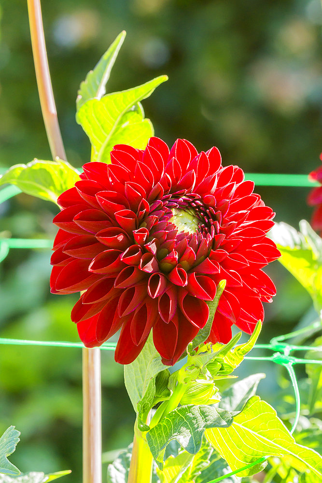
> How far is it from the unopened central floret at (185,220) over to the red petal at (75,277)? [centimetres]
5.6 centimeters
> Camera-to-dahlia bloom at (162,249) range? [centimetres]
33.0 centimeters
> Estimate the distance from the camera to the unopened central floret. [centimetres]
34.5 centimeters
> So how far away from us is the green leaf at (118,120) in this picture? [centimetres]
39.8 centimeters
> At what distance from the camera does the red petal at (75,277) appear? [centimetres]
33.6 centimeters
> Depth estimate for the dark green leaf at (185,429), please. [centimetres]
32.2 centimeters
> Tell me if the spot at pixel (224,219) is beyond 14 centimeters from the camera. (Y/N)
Y
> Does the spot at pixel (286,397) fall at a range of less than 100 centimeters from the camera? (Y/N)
Y
